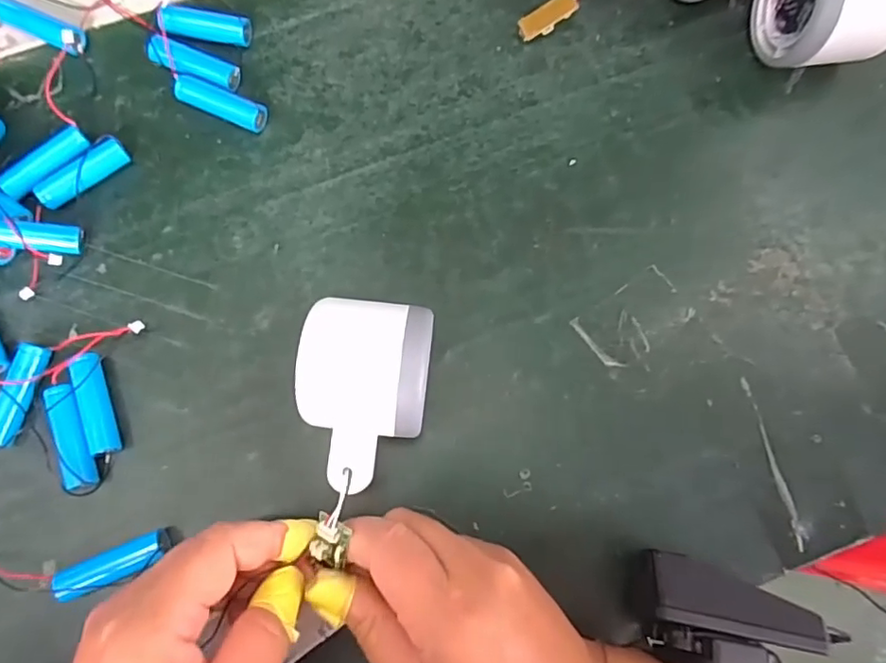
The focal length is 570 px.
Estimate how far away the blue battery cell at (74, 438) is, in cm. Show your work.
Edges: (58, 383), (83, 493)
Physical size ~ 5.5 cm
Size in pixels = sqrt((83 - 58)**2 + (493 - 383)**2) = 113 px
Distance = focal length * physical size / size in pixels = 570 * 5.5 / 113 = 27.7 cm
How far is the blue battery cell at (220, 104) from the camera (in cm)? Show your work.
Edges: (173, 82), (267, 122)
Physical size ~ 5.6 cm
Size in pixels = sqrt((267 - 173)**2 + (122 - 82)**2) = 102 px
Distance = focal length * physical size / size in pixels = 570 * 5.6 / 102 = 31.3 cm
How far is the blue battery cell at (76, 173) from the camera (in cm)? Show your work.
Edges: (38, 201), (123, 147)
Physical size ~ 5.4 cm
Size in pixels = sqrt((123 - 38)**2 + (201 - 147)**2) = 101 px
Distance = focal length * physical size / size in pixels = 570 * 5.4 / 101 = 30.5 cm
